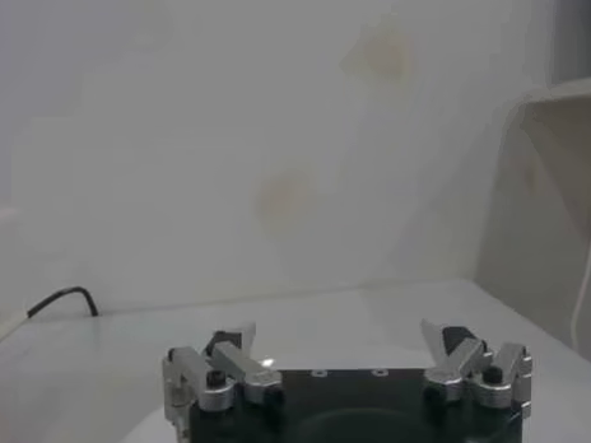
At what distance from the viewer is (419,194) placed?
0.587m

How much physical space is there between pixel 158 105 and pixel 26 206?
21.2cm

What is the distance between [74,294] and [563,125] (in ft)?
2.368

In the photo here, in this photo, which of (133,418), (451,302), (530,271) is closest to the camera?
(133,418)

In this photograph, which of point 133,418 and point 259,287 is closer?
point 133,418

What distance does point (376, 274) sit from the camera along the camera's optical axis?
0.601 m

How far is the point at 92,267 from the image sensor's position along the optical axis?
0.568 m

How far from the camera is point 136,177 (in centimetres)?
55.3

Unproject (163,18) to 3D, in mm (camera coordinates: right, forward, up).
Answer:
(-159, 524, 246)

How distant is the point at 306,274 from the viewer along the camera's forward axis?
0.593 metres

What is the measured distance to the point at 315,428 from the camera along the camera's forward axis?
0.428ft

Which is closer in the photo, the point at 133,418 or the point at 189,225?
the point at 133,418

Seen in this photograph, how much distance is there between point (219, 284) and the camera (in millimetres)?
586

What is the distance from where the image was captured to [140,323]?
0.541 metres

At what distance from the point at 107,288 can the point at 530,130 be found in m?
0.628

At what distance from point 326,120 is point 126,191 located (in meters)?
0.276

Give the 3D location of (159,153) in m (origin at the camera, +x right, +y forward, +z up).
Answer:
(-0.173, 0.550, 0.087)

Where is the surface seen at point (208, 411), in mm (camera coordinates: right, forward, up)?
(-29, 140, -64)

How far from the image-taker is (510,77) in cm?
56.9

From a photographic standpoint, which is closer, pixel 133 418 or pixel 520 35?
pixel 133 418

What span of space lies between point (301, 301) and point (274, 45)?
0.335m

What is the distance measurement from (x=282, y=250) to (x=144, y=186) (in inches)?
7.79

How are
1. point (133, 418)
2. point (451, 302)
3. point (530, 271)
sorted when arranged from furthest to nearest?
point (530, 271) > point (451, 302) > point (133, 418)
